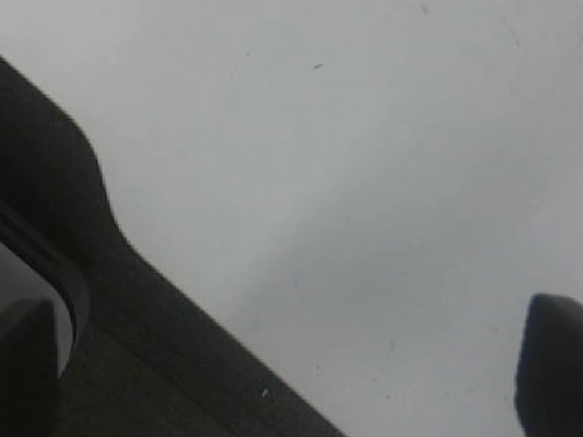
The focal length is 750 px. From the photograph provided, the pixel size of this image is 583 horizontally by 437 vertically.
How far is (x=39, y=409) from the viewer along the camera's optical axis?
11.2cm

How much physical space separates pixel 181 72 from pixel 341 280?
114 mm

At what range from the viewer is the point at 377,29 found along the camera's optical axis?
324 millimetres

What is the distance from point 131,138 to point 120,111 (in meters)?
0.01

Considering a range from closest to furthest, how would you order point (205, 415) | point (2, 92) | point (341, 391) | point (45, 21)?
point (45, 21)
point (341, 391)
point (2, 92)
point (205, 415)

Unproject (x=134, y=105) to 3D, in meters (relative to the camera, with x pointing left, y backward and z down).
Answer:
(0.067, -0.317, -0.048)

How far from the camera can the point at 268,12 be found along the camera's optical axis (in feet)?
1.04

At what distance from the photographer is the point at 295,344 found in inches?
13.18

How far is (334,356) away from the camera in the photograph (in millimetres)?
337

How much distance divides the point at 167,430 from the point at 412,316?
0.82 m

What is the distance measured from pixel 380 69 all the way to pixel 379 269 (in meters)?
0.09

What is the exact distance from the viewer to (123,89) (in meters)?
0.32

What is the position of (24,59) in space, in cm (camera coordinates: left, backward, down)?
(11.1, -30.9, -6.6)

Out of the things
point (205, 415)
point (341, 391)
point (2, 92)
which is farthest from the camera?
point (205, 415)

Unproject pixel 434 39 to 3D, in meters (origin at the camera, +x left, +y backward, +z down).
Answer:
(-0.063, -0.327, -0.079)

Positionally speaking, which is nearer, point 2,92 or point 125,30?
point 125,30

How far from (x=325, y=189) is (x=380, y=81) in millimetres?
54

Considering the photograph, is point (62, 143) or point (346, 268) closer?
point (346, 268)

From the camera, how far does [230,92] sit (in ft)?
1.05

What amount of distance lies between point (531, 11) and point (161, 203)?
184 millimetres

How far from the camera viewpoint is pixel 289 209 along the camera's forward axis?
328 mm

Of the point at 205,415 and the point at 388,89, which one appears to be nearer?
the point at 388,89

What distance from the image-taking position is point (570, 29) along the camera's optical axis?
1.094 ft
